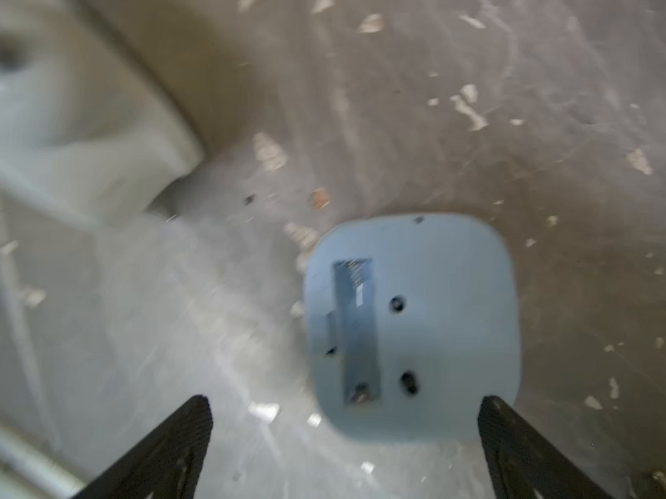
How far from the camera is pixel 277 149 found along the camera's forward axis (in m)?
0.159

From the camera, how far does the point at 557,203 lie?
15.3cm

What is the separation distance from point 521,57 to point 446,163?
7.2 centimetres

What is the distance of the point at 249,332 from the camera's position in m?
0.155

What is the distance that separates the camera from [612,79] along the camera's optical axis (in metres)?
0.155

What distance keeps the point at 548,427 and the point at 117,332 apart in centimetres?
24.1

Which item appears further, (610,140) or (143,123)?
(610,140)

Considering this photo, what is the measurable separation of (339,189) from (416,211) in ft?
0.144

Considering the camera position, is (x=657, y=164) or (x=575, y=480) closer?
(x=575, y=480)

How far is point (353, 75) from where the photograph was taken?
159mm

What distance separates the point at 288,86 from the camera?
0.160 m

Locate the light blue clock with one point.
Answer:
[441, 324]

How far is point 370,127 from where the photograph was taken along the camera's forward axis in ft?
0.518

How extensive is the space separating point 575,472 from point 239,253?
0.150m

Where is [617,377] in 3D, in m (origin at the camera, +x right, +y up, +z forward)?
(0.156, -0.065, 0.149)

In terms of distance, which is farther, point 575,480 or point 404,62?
point 404,62

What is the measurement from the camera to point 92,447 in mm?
156

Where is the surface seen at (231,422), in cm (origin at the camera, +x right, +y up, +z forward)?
(-5.5, -8.8, 15.4)
